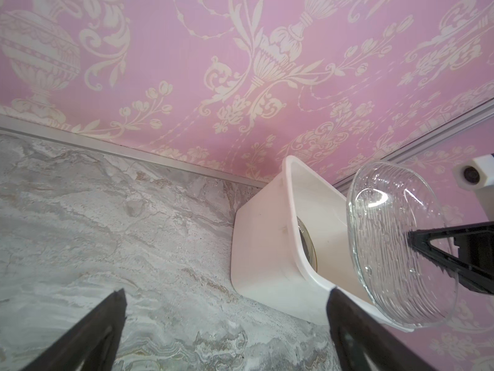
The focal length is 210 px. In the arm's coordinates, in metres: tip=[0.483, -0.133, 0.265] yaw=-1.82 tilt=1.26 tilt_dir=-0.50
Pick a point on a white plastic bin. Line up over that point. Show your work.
White plastic bin: at (275, 277)
Going straight down, the gripper lands at: (99, 344)
Gap right in the image ≈ 0.192 m
Gap up in the image ≈ 0.078 m
Image right, in the arm's axes = (cos(yaw), sin(yaw)) = (cos(-1.82), sin(-1.82)) = (-0.247, -0.969)
Image up, in the arm's axes = (-sin(yaw), cos(yaw)) = (0.969, -0.247)
Move = gap right × image right + gap up × image up = 0.192 × (-0.247, -0.969) + 0.078 × (0.969, -0.247) = (0.028, -0.205) m
Target = tip + move = (0.483, -0.133) + (0.028, -0.205) = (0.511, -0.338) m
Length of the move = √(0.028² + (-0.205)²) = 0.207 m
Lined up already (within 0.02 m)? 0.207 ≥ 0.02, so no
